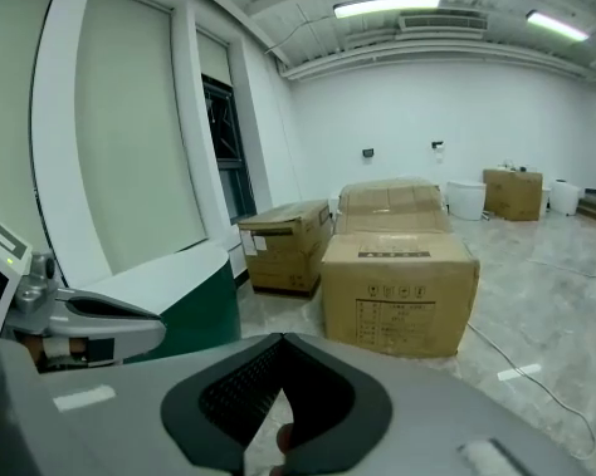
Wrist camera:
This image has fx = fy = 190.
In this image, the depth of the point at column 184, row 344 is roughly 0.39 m.
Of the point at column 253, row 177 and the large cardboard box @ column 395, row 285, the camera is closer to the large cardboard box @ column 395, row 285.
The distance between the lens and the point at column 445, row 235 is 0.67 m.
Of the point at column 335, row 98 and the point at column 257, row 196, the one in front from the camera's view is the point at column 257, row 196.
